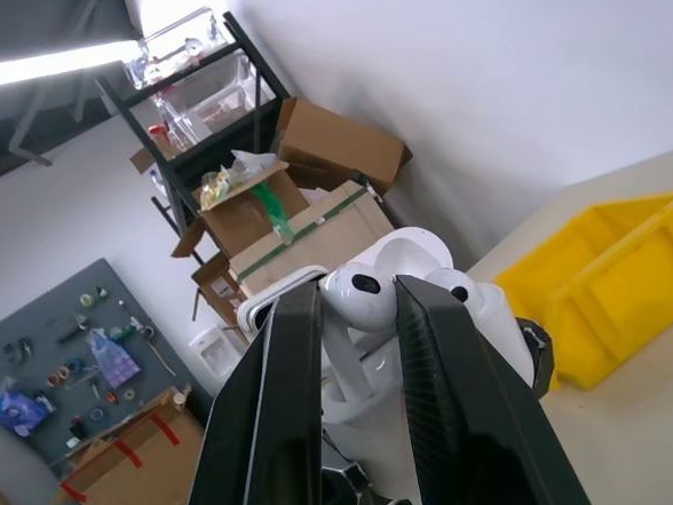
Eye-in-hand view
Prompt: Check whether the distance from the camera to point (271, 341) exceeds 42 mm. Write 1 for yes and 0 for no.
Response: 1

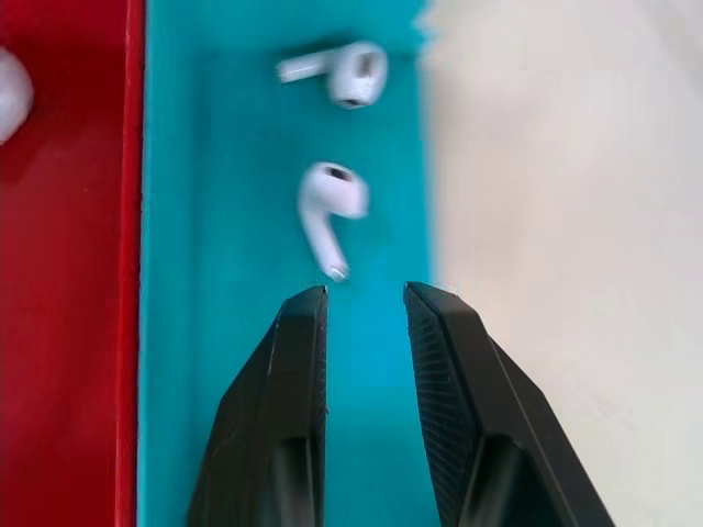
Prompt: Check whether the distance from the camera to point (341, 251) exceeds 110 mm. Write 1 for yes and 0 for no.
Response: 1

